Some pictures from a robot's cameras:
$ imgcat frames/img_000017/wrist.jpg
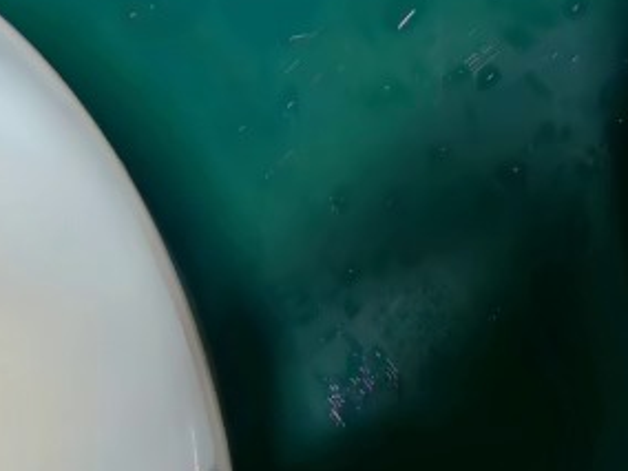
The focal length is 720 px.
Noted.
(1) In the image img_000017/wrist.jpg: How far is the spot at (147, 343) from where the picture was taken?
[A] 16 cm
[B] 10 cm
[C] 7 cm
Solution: B
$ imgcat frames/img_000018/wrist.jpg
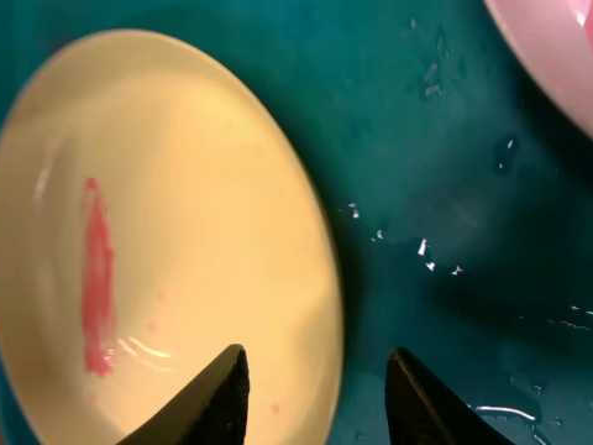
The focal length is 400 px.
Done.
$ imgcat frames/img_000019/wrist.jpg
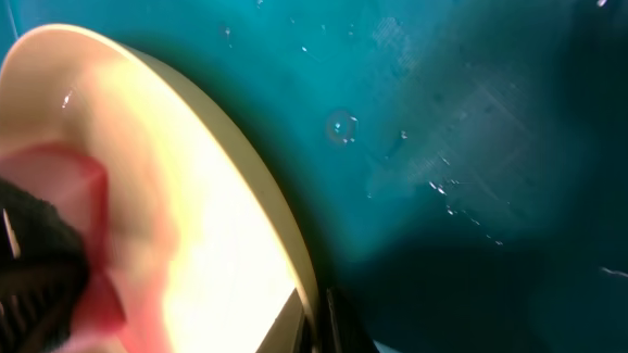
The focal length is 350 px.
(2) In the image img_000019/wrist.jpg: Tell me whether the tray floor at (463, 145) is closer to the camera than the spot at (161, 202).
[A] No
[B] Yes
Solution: B
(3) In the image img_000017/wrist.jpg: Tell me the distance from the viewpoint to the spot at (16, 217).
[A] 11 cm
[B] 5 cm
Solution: A
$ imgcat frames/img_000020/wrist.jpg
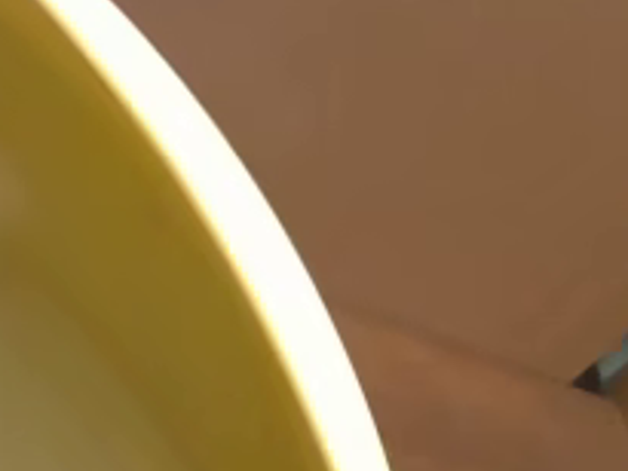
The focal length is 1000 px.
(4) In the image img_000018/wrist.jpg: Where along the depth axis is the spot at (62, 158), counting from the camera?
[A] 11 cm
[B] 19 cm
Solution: B
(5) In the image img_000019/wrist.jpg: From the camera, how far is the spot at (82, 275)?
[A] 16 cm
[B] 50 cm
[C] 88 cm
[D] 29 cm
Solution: A
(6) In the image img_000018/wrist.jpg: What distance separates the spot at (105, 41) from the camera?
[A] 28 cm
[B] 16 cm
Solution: B
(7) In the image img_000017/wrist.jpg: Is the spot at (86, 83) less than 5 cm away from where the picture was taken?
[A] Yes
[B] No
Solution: B
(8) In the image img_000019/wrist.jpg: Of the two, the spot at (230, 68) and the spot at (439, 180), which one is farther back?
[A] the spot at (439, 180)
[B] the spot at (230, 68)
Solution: B
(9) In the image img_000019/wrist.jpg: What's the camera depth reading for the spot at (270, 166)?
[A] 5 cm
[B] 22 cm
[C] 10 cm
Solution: C
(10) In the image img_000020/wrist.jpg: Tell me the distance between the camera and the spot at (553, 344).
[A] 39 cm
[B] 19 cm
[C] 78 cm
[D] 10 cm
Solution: C
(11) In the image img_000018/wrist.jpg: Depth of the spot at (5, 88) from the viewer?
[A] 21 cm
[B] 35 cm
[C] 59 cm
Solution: A
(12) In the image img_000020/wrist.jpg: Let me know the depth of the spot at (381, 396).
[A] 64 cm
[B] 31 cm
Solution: A
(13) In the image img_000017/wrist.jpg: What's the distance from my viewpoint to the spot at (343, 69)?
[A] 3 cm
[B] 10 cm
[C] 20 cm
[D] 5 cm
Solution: B
